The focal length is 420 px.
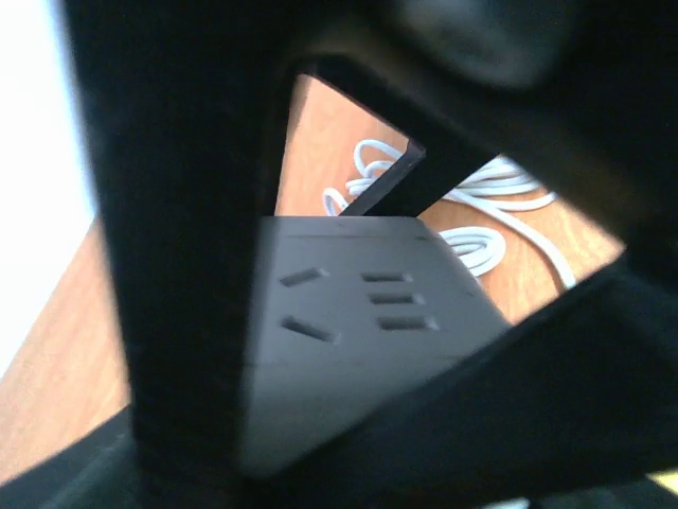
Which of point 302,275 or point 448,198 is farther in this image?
point 448,198

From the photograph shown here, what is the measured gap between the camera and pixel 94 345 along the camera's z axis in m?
0.458

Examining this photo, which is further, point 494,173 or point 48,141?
point 48,141

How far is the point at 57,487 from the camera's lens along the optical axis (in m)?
0.054

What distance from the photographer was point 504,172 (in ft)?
1.120

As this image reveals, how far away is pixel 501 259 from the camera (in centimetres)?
32.1

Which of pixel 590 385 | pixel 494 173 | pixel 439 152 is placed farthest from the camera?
pixel 494 173

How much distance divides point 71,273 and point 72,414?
0.728ft

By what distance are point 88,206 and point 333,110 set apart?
16.25 inches

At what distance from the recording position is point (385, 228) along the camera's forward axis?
0.284 feet

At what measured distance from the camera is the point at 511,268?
314 mm

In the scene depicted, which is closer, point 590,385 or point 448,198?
point 590,385

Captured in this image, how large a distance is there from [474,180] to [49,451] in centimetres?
47.3

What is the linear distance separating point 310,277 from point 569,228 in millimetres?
305

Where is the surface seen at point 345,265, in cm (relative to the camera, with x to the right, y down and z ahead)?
(0.2, 0.2, 7.1)

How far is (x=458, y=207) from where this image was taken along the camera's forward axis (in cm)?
36.2

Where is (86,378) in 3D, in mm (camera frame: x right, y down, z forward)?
(-264, 134, 435)

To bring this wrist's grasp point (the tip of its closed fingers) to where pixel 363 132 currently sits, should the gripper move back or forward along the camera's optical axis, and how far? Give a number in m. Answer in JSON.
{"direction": "forward", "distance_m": 0.379}

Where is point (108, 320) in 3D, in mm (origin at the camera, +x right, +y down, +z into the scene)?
(-261, 79, 473)

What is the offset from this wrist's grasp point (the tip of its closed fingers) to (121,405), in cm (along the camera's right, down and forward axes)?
(-20.6, 11.4, 29.8)

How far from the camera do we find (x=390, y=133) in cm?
44.9

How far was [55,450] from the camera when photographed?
39.7 cm

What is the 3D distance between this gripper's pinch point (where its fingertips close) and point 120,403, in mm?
383

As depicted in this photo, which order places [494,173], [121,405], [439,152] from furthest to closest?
1. [121,405]
2. [494,173]
3. [439,152]

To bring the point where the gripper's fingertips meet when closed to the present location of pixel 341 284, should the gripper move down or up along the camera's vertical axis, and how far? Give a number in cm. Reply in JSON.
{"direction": "up", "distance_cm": 2.9}

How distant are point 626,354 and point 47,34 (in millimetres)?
782
